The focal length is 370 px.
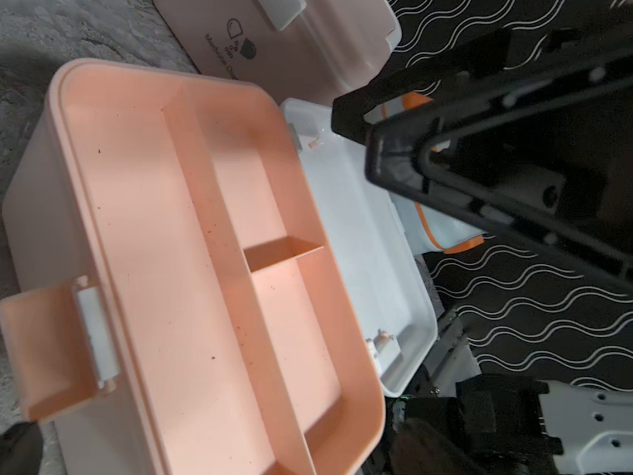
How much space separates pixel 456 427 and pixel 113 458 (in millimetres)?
389

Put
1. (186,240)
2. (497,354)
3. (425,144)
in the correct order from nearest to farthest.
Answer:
(425,144)
(186,240)
(497,354)

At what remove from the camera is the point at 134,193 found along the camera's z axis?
17.0cm

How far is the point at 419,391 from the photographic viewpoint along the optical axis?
53.8cm

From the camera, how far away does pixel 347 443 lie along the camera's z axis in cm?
21.7

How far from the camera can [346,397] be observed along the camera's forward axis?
243 mm

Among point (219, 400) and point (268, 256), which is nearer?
point (219, 400)

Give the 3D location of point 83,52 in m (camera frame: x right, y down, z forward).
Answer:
(-0.199, -0.151, 0.285)

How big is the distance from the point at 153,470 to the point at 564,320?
68.8cm

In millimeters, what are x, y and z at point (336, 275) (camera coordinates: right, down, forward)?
(9, 22, 239)

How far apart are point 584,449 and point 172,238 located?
0.394 metres

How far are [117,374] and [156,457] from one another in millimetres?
31

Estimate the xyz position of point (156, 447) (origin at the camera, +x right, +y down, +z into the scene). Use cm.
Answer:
(-5.6, 7.0, 12.3)

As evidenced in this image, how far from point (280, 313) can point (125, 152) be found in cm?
12.0

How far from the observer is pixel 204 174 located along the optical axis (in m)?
0.193

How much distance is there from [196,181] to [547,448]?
1.280ft

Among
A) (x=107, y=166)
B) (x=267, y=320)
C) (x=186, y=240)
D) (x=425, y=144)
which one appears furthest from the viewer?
(x=267, y=320)

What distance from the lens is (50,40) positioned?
0.861ft

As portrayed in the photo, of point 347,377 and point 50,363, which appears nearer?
point 50,363

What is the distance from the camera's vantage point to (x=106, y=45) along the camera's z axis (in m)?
0.306

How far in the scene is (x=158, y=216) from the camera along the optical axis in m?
0.177

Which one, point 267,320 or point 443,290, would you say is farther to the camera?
point 443,290

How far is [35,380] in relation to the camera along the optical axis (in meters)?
0.116
